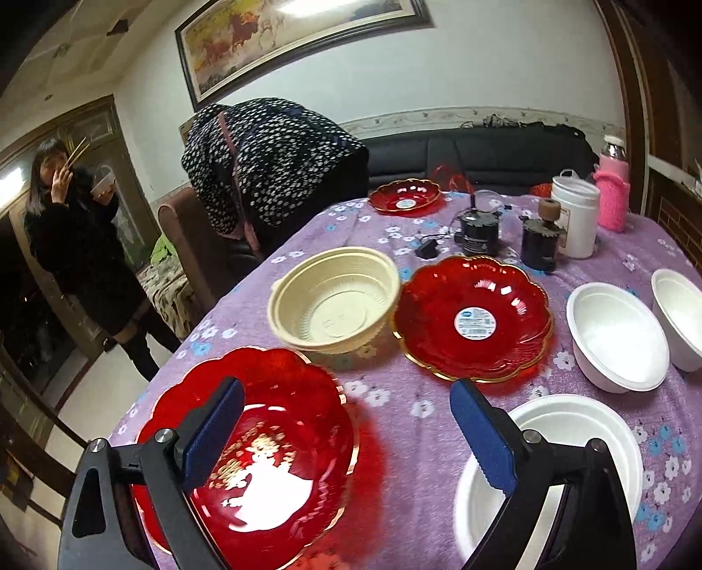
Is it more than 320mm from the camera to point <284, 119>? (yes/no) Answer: yes
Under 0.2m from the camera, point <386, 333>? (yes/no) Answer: no
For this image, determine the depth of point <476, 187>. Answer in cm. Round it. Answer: 116
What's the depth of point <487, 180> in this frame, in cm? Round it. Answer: 112
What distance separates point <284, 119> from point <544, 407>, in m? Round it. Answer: 0.80
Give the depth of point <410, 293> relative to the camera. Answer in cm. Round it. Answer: 28
